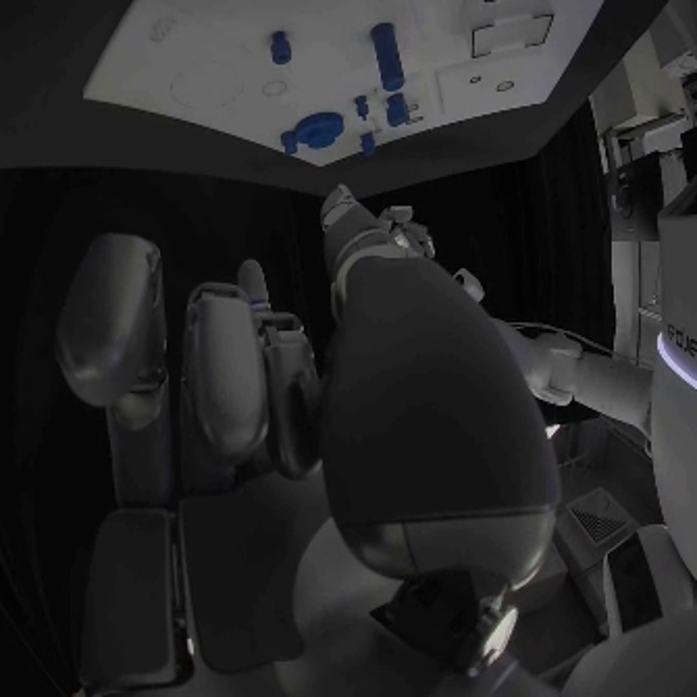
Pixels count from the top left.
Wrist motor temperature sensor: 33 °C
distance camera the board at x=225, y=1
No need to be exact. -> 91 mm
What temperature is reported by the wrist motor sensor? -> 33 °C
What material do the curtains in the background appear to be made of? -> Dark fabric
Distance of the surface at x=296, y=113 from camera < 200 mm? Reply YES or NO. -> NO
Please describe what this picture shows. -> A dim view past a robotic hand with large grey segments shows a pale board holding several blue parts, with dark curtains and other robotic equipment in the surroundings.
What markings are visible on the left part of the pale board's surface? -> Thin circular outlines
